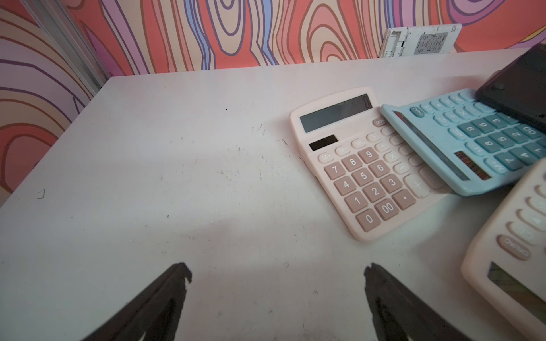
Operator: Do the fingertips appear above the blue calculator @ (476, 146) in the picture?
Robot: no
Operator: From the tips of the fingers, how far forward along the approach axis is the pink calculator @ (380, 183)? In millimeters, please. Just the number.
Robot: 97
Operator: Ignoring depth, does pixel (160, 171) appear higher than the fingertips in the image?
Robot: yes
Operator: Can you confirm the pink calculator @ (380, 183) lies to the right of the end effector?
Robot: yes
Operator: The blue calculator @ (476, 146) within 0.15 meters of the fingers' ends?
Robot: no
